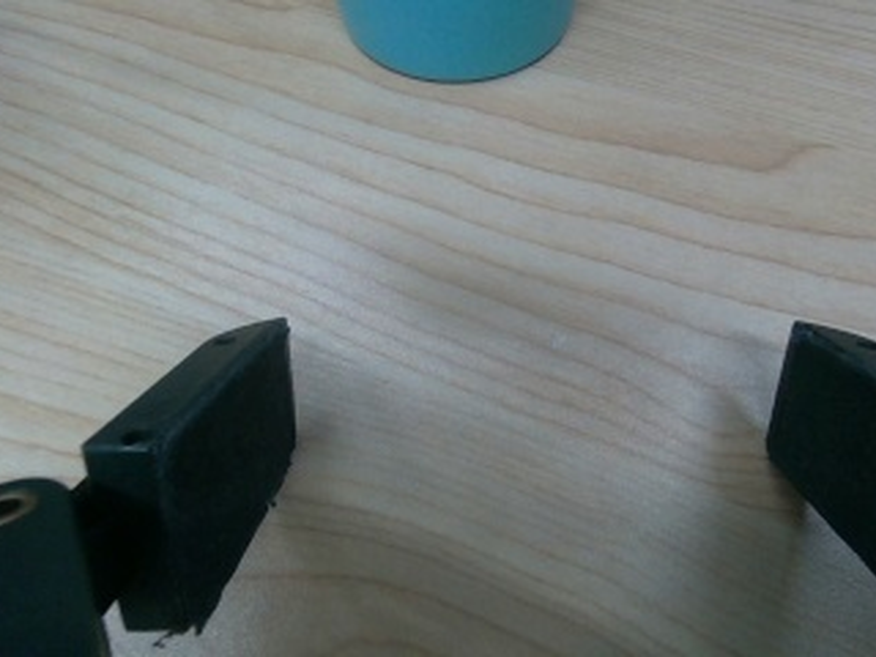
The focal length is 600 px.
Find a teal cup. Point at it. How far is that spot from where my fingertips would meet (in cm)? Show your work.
Where the fingertips would meet: pixel (519, 362), depth: about 11.2 cm
Teal cup: pixel (461, 31), depth: about 12.9 cm
Ahead = object depth - fingertip depth = 12.9 - 11.2 = 1.7 cm
Right of the fingertips: about -1.1 cm
Down from the fingertips: about -7.1 cm
Total distance = sqrt(ahead^2 + right^2 + down^2) = sqrt(1.7^2 + (-1.1)^2 + (-7.1)^2) = 7.4 cm
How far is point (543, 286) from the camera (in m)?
0.116
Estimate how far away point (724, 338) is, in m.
0.111
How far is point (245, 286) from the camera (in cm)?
11.8
